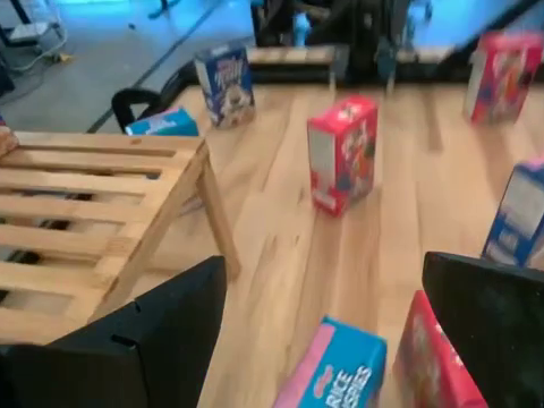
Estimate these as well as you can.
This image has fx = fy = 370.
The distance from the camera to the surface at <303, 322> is 14.2 inches.
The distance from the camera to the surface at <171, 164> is 11.1 inches.
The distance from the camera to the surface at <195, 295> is 3.3 inches.
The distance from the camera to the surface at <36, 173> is 11.7 inches.
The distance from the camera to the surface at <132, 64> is 127.5 inches.
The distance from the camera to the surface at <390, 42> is 25.8 inches.
